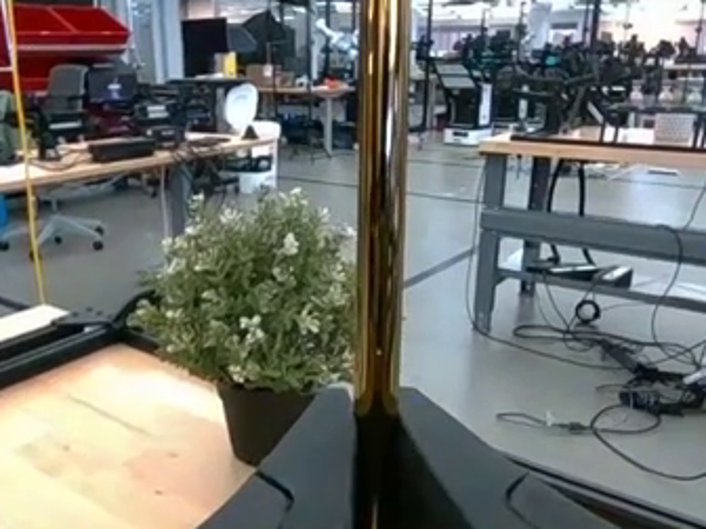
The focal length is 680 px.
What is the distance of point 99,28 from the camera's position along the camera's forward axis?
481.2cm

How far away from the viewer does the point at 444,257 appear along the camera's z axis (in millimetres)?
4234

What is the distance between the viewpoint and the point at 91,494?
50.9 centimetres

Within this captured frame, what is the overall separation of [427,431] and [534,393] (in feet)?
8.698

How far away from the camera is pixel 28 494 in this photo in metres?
0.506

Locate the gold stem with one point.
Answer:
[379,171]

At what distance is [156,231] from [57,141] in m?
1.801

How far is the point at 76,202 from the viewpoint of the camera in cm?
513.3

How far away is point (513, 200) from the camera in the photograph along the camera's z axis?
10.506 feet

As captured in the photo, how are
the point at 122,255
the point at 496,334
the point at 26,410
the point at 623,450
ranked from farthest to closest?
the point at 122,255
the point at 496,334
the point at 623,450
the point at 26,410

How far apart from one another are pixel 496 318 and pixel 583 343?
0.421 meters

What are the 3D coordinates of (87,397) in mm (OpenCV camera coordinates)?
(-271, 136, 661)

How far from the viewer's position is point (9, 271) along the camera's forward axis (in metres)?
3.826

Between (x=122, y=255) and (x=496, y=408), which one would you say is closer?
(x=496, y=408)

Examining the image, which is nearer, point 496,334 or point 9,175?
point 9,175

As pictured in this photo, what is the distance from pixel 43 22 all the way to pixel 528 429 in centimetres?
424.3

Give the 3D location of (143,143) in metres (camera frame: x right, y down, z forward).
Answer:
(-0.904, -0.518, 2.876)

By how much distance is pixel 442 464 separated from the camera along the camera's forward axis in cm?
7.6
